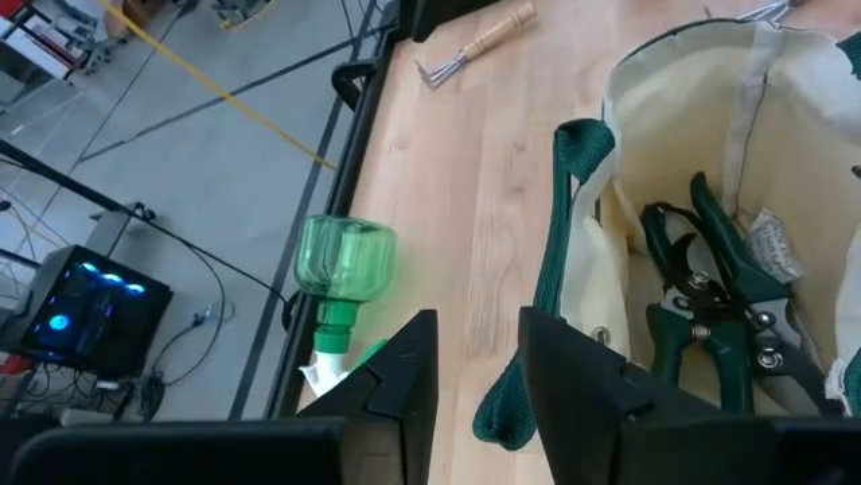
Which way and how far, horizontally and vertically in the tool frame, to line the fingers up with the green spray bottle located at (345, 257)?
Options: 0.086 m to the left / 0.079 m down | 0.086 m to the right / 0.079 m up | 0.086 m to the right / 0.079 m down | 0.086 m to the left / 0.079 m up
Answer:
0.086 m to the left / 0.079 m down
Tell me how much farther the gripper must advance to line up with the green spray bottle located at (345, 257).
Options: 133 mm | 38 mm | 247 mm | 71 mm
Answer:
247 mm
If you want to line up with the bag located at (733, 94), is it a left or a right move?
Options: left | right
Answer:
right
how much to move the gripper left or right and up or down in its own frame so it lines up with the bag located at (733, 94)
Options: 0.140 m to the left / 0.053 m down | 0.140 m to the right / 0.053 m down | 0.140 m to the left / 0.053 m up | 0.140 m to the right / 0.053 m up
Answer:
0.140 m to the right / 0.053 m up
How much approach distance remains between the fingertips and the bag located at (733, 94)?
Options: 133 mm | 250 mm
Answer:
133 mm
